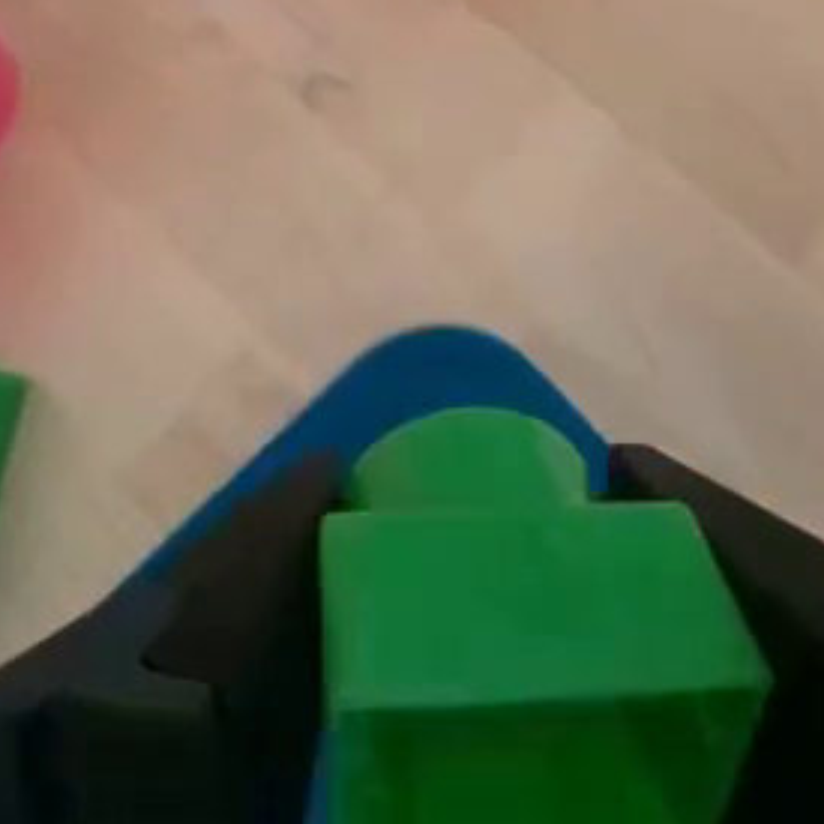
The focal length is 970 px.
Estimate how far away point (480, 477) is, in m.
0.090
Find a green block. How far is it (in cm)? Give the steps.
Pixel: (522, 627)
Opposite edges: (322, 629), (750, 629)
Apparent size = 750 - 322 = 428 px
True size ~ 3.2 cm
Distance from the camera = focal length * true size / apparent size = 970 * 3.2 / 428 = 7.3 cm
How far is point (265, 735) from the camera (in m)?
0.071
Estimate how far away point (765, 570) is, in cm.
7.4
